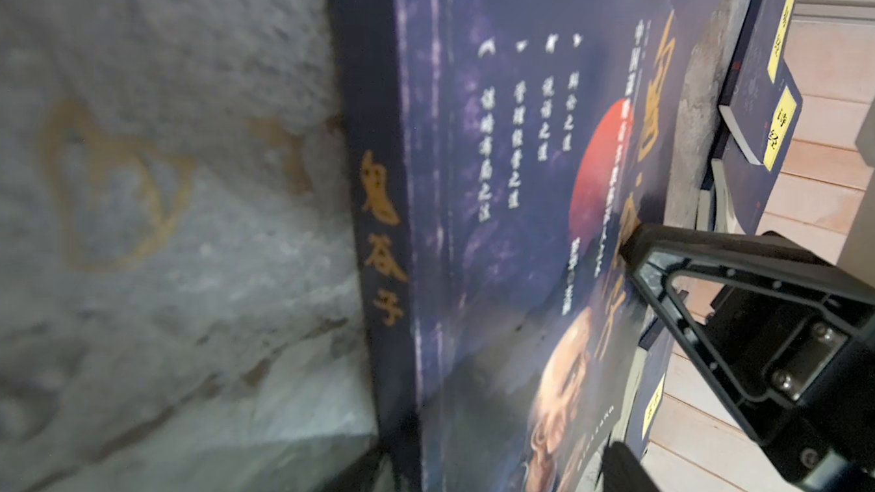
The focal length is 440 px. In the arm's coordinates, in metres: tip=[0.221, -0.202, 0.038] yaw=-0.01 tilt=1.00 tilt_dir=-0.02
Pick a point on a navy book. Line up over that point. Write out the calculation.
Navy book: pixel (742, 177)
Spot straight below the gripper: (465, 440)
Error right in the picture ≈ 0.406 m
Error up in the picture ≈ -0.076 m, after correcting for the viewing angle (in raw pixels, the point is above the landing spot)
Picture right, in the arm's axes = (cos(yaw), sin(yaw)) = (cos(-0.01), sin(-0.01)) = (1.000, -0.010)
Picture up, in the arm's axes = (-sin(yaw), cos(yaw)) = (0.010, 1.000)
Move = error right × picture right + error up × picture up = 0.406 × (1.000, -0.010) + (-0.076) × (0.010, 1.000) = (0.405, -0.080) m
Goal = tip + move = (0.221, -0.202) + (0.405, -0.080) = (0.626, -0.282) m
Length of the move = √(0.405² + (-0.080)²) = 0.413 m
Already lined up (within 0.02 m)? 0.413 ≥ 0.02, so no
